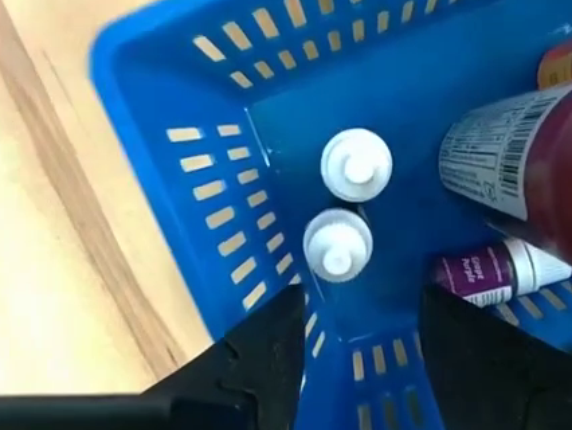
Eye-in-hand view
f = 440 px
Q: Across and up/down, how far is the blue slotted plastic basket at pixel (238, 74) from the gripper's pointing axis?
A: 1.4 in to the left and 2.1 in up
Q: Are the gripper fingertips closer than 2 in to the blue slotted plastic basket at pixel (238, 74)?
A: no
